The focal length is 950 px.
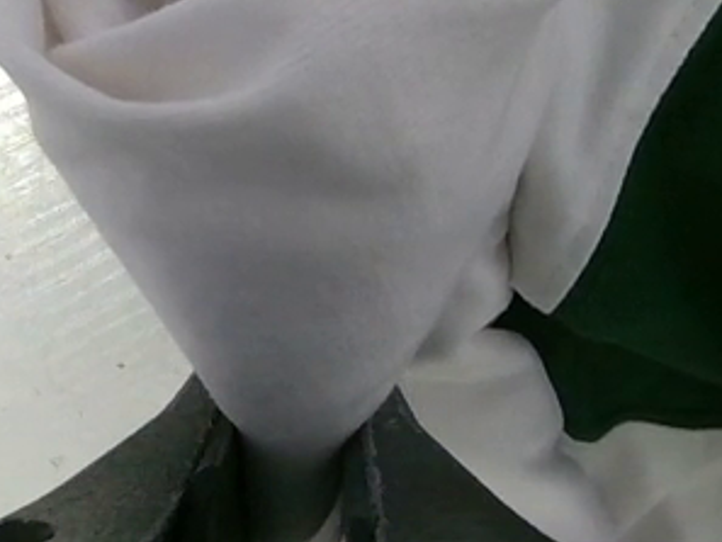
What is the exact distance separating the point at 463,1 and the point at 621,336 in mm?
78

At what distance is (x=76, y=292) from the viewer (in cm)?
16.1

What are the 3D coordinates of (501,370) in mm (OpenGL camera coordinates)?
(25, -18, -170)

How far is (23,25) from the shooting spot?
12.4 cm

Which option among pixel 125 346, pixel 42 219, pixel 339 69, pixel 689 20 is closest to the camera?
pixel 339 69

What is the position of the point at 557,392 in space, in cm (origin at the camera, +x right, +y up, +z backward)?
(3.7, -2.3, -18.2)

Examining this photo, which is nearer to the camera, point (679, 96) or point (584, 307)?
point (679, 96)

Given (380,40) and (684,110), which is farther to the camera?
(684,110)

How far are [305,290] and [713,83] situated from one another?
2.79 inches

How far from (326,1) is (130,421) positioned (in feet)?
0.35

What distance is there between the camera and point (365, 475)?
92 millimetres

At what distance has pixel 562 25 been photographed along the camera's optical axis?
129 millimetres

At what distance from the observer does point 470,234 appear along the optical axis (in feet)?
0.44

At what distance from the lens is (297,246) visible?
0.372 ft

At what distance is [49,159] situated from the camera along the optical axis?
5.22 inches

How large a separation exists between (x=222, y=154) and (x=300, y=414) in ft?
0.11

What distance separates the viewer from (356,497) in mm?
88

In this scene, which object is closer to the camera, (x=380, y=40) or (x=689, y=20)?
(x=380, y=40)

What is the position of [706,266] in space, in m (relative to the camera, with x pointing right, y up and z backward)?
(0.058, 0.001, -0.160)

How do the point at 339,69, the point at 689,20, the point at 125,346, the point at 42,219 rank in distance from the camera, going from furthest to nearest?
1. the point at 125,346
2. the point at 42,219
3. the point at 689,20
4. the point at 339,69

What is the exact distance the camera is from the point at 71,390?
0.17 metres

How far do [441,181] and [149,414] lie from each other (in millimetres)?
91

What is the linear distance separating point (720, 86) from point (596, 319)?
4.5cm
